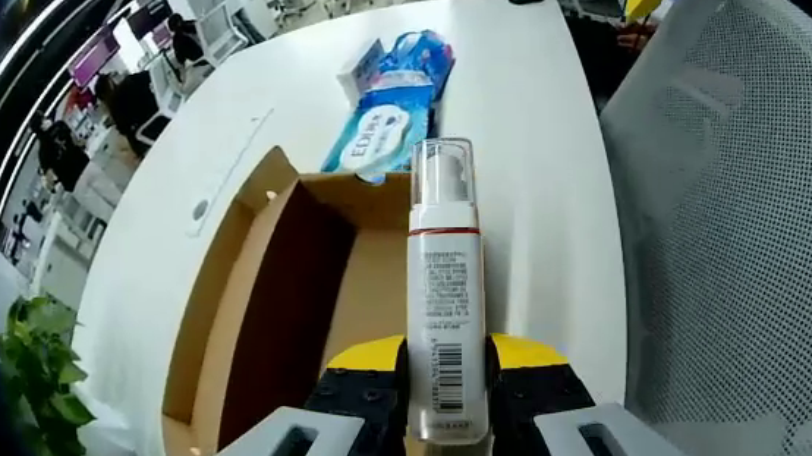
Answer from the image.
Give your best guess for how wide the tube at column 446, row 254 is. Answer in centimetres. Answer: 2.6 cm
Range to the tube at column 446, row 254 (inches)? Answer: 4.3 in
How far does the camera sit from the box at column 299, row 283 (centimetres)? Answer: 24.6 cm
